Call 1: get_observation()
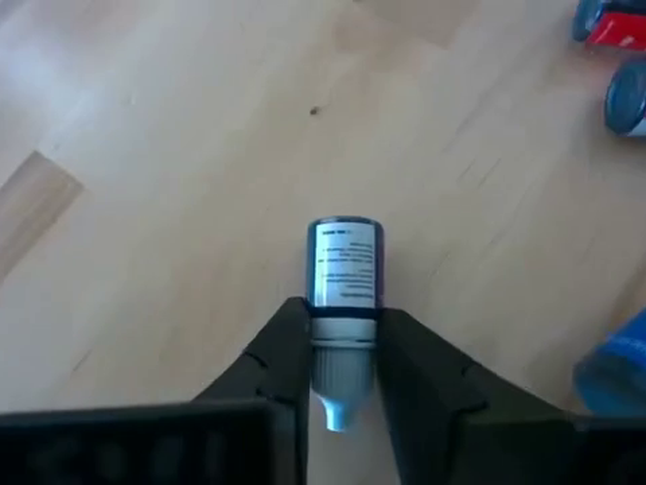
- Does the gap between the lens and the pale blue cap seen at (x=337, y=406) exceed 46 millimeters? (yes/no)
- Yes.
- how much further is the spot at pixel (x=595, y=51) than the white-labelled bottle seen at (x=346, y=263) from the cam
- Approx. 37 millimeters.
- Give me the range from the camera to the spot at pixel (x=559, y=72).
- Approx. 131 millimeters.
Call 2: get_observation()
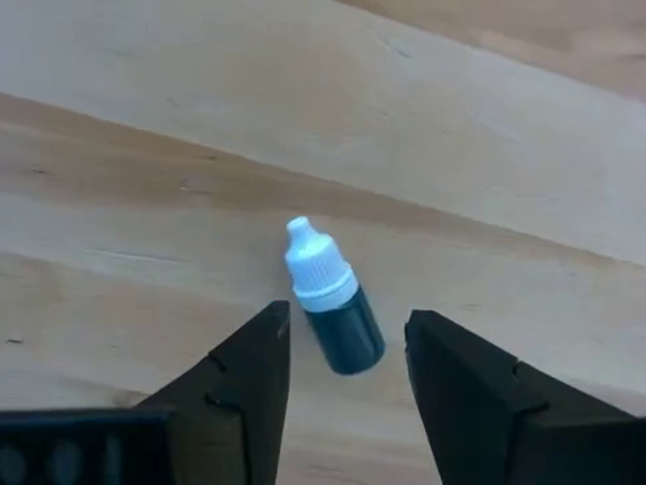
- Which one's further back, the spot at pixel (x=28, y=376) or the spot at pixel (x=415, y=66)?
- The spot at pixel (x=28, y=376).
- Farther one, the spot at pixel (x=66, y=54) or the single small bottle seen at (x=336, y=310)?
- The single small bottle seen at (x=336, y=310).
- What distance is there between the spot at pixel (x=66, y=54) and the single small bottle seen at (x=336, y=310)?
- Approx. 104 millimeters.
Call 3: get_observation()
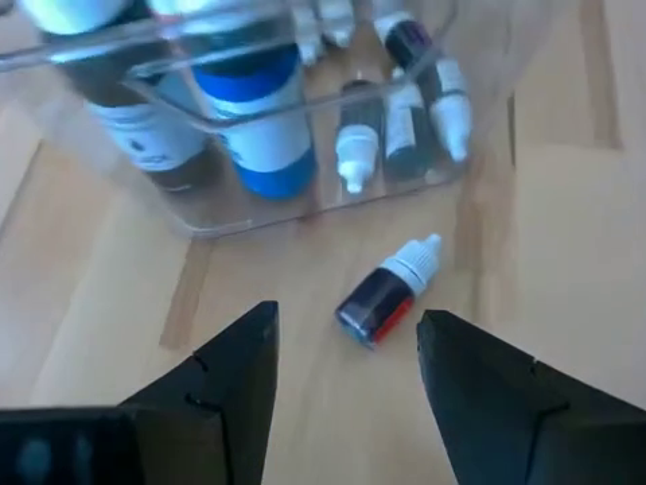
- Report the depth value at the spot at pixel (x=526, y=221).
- Approx. 190 millimeters.
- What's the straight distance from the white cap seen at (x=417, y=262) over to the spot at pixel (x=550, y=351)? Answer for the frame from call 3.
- Approx. 59 millimeters.
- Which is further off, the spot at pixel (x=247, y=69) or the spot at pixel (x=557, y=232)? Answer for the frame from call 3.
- The spot at pixel (x=557, y=232).
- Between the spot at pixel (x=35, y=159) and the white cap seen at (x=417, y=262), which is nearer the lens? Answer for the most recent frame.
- The white cap seen at (x=417, y=262).
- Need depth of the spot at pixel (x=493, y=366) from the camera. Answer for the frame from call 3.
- Approx. 73 millimeters.
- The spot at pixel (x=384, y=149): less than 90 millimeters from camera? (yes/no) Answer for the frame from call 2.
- No.
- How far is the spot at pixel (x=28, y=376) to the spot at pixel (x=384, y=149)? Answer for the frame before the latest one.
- Approx. 149 millimeters.
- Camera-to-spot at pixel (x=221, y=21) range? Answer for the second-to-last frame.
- Approx. 112 millimeters.
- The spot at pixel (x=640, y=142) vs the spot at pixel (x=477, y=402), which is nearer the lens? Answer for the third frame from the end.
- The spot at pixel (x=477, y=402).
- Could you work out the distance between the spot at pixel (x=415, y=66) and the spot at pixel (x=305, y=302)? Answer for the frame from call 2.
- Approx. 77 millimeters.
